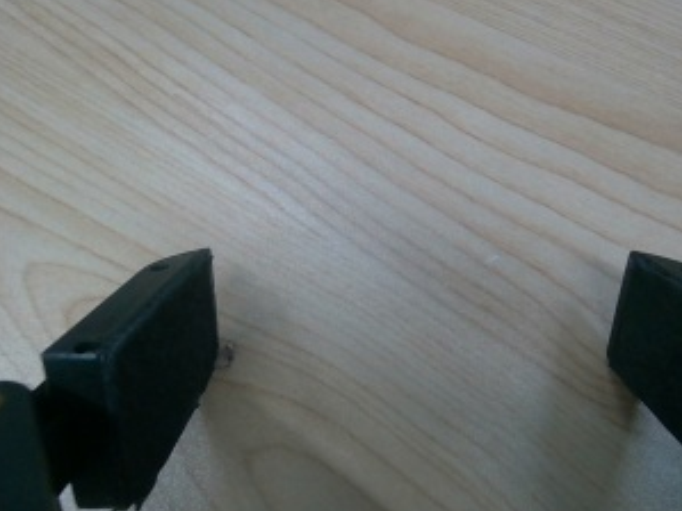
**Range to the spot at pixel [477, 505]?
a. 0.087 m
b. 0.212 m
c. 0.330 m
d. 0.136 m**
a. 0.087 m

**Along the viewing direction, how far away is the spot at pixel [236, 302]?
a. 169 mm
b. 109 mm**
b. 109 mm

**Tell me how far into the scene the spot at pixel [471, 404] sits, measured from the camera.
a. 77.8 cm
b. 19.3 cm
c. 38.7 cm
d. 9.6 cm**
d. 9.6 cm

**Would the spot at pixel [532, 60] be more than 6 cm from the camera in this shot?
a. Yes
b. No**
a. Yes

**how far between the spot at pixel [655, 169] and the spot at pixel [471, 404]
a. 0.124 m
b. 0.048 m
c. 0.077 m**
c. 0.077 m

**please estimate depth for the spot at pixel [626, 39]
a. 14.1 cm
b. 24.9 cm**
a. 14.1 cm

